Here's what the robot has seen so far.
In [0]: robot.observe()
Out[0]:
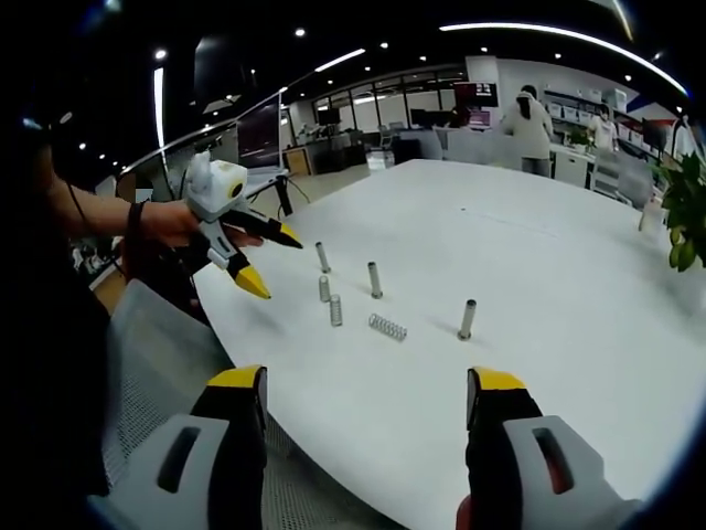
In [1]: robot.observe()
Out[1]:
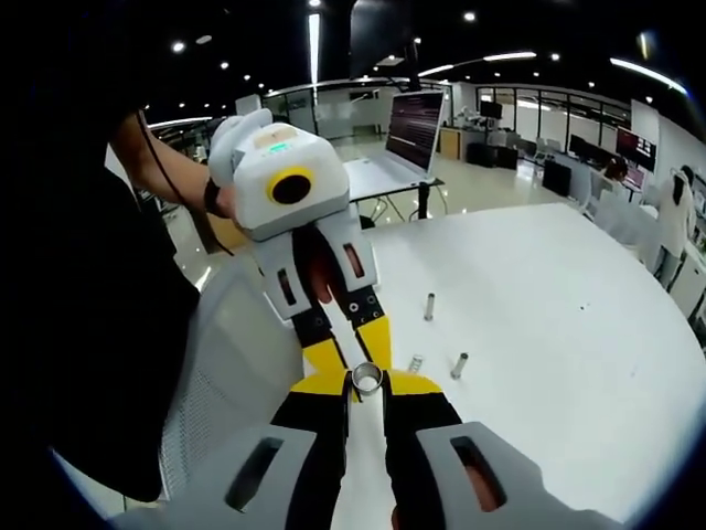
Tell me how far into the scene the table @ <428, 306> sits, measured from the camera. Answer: 37.7 centimetres
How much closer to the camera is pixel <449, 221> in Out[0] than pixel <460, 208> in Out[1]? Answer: 195.7 centimetres
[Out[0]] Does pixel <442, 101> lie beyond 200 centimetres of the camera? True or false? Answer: True
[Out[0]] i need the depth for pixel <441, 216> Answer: 52.5 centimetres
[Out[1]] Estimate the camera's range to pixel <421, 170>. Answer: 55.8 centimetres
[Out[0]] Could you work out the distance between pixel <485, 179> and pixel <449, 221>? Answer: 42.6 centimetres
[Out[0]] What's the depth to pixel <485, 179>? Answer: 74.2 centimetres
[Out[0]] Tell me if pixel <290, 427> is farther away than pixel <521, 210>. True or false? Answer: False
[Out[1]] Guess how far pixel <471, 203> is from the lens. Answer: 255.8 centimetres
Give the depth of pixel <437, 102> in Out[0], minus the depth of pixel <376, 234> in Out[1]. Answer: 391.7 centimetres
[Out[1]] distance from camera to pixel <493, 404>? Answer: 25.2 centimetres
